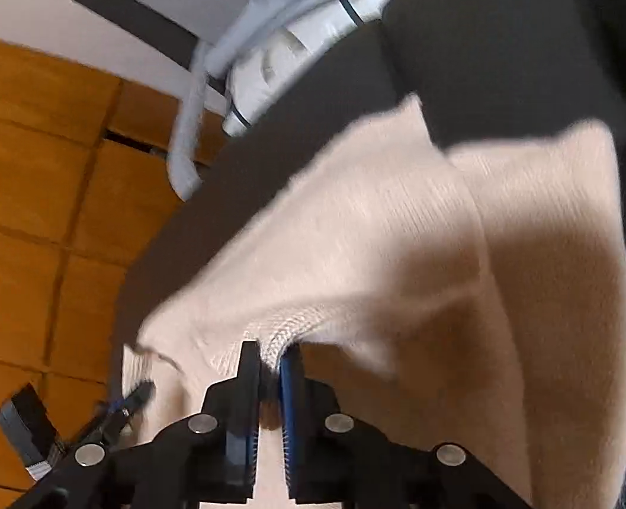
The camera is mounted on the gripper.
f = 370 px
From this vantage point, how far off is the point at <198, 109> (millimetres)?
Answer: 764 millimetres
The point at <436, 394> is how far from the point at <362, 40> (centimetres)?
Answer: 26.1 centimetres
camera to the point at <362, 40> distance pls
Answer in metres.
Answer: 0.256 metres
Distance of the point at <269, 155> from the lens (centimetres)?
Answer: 32.2 centimetres
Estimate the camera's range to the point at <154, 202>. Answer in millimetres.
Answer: 1187 millimetres
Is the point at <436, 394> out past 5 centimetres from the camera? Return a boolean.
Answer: True
